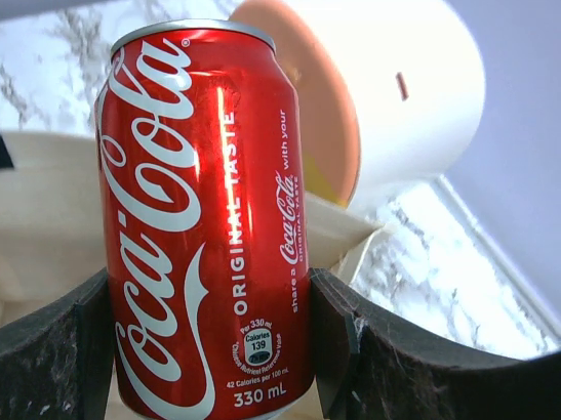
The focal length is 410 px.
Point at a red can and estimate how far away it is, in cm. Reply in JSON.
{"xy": [199, 151], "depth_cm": 10.0}
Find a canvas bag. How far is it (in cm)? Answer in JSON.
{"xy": [3, 238], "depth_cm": 29.7}
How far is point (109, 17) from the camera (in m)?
0.623
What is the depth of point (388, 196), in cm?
40.3
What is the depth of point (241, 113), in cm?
10.3
